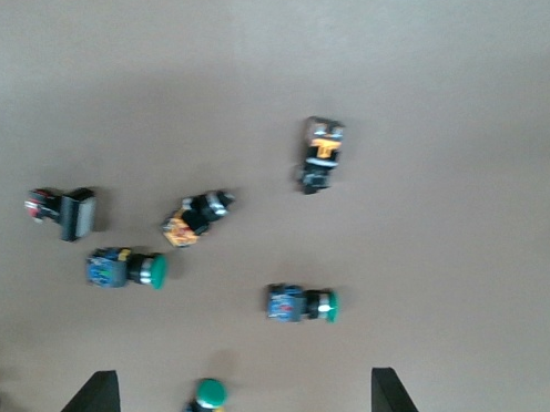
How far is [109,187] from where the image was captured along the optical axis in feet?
1.484

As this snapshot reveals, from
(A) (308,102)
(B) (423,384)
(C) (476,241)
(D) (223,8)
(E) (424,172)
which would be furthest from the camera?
(B) (423,384)

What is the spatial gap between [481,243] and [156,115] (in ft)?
1.276

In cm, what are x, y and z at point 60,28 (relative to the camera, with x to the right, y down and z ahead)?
(-19.9, -16.5, 40.0)

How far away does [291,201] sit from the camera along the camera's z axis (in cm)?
46.8

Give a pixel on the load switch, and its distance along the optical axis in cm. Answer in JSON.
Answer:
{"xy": [108, 268], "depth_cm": 45.3}

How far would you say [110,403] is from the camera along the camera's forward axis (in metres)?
0.140

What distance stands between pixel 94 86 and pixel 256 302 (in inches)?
11.50

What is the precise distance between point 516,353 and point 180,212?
47.0cm

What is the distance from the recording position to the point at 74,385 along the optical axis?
537 millimetres

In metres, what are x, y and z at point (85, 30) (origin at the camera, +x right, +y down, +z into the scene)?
(-0.176, -0.164, 0.402)

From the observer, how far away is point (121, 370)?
20.96 inches

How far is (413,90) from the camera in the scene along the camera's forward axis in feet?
1.427

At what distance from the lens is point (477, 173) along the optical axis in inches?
18.44

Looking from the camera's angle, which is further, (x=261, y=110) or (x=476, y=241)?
(x=476, y=241)

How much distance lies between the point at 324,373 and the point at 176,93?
38.7 cm

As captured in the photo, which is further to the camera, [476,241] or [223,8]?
[476,241]

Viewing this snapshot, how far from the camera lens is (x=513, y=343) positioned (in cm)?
55.0
